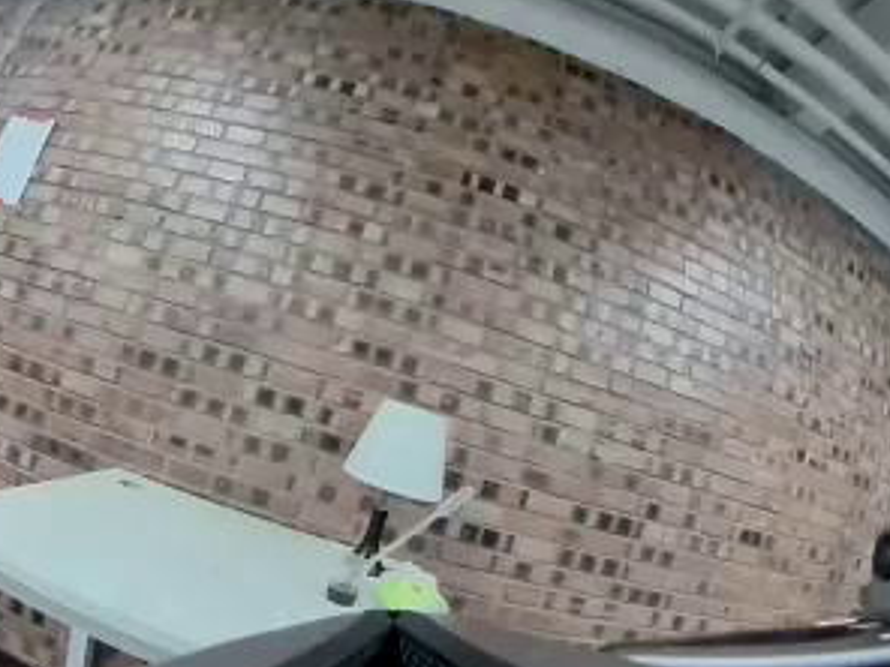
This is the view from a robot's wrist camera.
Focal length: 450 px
* **breadth of the white shade located at (398, 458):** 17 cm.
* **the white shade located at (398, 458) depth:** 86 cm.
